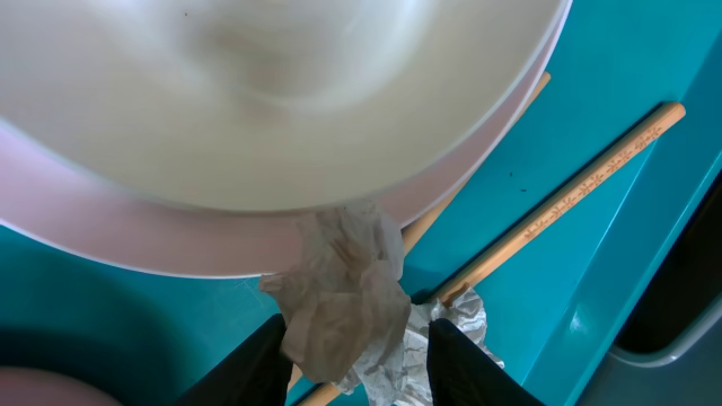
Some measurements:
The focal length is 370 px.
For a straight-on approach to the white round dish at <282, 113>, shift the end effector 24 mm to the left and 48 mm up.
To grasp the thin light wooden chopsticks at <587, 181>, the jaws have to slide right.
Aiming the tool tip at the crumpled white paper tissue at <339, 305> without moving forward requires 4 mm to the left and 16 mm up.
To line up with the teal flat plastic tray at <643, 56>, the gripper must shift right.
The axial distance from the jaws to the thin light wooden chopsticks at <587, 181> is 55 mm.
